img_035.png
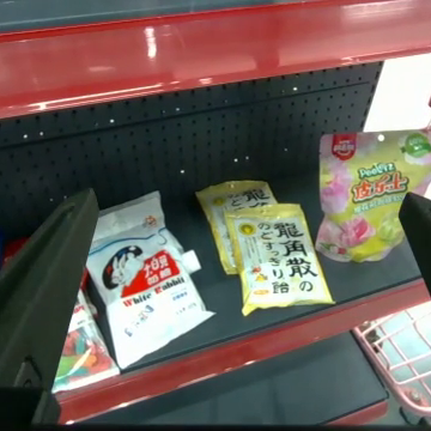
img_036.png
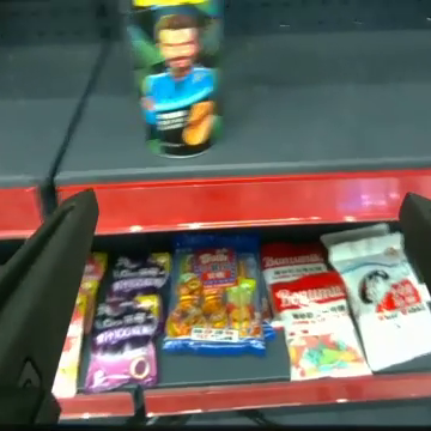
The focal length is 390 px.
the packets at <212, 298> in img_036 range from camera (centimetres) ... 66.8
